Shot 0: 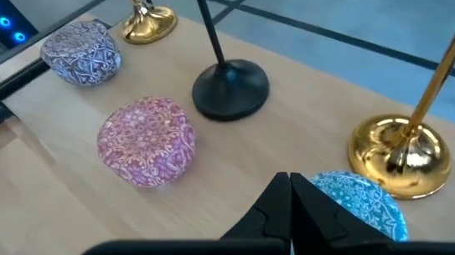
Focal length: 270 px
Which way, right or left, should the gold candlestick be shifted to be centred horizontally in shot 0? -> right
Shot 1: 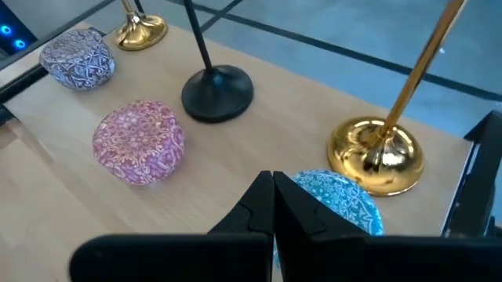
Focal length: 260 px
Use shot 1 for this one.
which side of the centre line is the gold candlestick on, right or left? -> left
